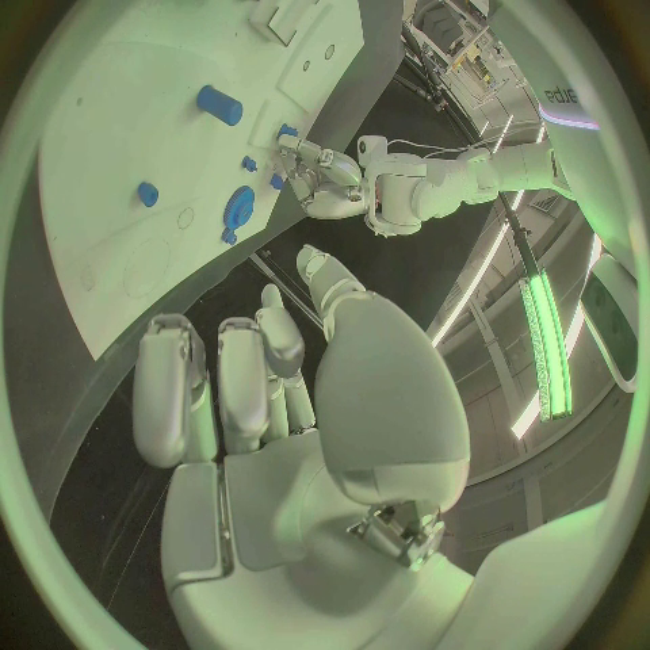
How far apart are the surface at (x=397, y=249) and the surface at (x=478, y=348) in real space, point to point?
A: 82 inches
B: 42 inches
A: 82 inches

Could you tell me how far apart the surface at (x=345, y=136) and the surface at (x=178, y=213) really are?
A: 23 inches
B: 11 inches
A: 23 inches

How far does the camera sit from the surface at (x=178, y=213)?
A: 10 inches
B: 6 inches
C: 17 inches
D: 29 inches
B: 6 inches

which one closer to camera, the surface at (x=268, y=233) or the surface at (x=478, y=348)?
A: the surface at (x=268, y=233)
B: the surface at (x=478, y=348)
A: the surface at (x=268, y=233)

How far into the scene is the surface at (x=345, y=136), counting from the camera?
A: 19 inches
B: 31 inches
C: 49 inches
A: 19 inches

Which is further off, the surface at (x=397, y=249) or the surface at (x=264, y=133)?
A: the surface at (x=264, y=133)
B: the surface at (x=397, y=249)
B: the surface at (x=397, y=249)

